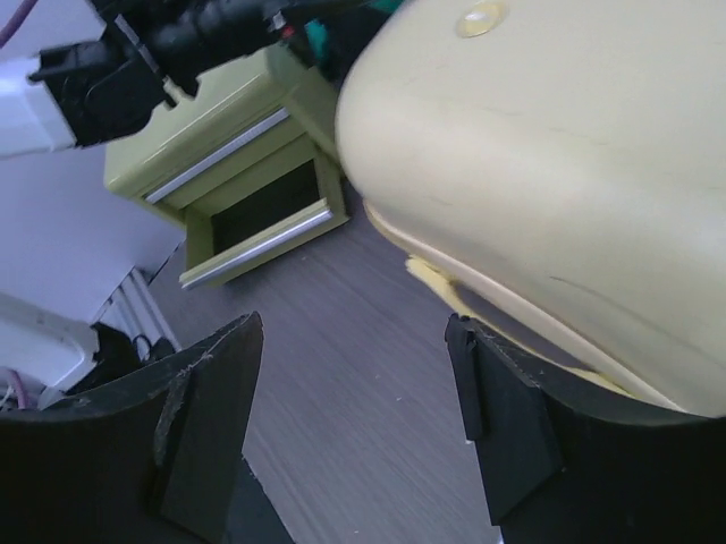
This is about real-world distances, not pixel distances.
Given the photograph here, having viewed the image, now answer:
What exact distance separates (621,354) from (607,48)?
0.474ft

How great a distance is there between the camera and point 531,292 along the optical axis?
237 mm

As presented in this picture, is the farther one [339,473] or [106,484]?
[339,473]

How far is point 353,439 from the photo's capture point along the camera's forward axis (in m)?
0.445

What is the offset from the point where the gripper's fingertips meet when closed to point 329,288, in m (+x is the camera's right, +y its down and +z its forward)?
(-0.040, 0.003, 0.397)

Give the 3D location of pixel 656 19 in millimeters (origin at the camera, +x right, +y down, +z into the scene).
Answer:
(131, -113, 198)

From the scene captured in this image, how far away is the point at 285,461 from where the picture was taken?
0.475m

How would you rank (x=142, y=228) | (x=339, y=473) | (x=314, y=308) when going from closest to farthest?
1. (x=339, y=473)
2. (x=314, y=308)
3. (x=142, y=228)

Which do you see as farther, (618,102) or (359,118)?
(359,118)

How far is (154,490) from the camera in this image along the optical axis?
7.6 cm

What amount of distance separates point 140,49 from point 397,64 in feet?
0.609

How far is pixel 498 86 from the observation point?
0.229 m

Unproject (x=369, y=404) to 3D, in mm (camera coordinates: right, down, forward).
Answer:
(5, 135, 452)

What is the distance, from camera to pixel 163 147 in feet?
1.737

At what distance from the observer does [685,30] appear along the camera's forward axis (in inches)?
7.42

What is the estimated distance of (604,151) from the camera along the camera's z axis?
0.186 metres

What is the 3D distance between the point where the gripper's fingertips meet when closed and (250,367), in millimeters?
37

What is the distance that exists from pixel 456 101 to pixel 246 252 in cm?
38.0

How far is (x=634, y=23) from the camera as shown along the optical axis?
203 millimetres

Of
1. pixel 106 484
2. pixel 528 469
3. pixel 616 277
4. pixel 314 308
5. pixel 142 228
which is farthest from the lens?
pixel 142 228

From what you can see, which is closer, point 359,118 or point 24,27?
point 359,118

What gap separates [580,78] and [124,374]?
531mm

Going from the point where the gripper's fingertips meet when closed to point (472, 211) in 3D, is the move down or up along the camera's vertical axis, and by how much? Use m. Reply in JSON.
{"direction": "up", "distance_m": 0.050}

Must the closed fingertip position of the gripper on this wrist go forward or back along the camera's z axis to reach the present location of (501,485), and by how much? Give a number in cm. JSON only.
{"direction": "back", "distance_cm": 4.7}

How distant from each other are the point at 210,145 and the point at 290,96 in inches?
4.67

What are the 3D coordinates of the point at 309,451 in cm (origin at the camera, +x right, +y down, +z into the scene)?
(-5.8, 19.0, 46.5)

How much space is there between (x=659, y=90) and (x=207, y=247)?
0.593 metres
